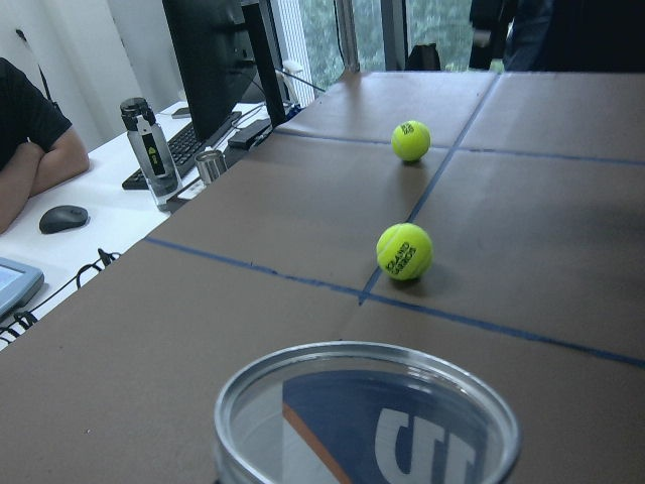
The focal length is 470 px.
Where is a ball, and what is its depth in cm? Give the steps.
Location: (404, 247)
Opposite edges: (376, 251), (432, 251)
Size in the image = 432 − 376 = 56 px
Physical size ≈ 6.7 cm
Depth = focal length × physical size ÷ size in the image = 470 × 6.7 ÷ 56 = 56.2 cm
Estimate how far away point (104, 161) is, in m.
1.309
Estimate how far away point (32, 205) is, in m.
1.160
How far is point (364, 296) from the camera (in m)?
0.577
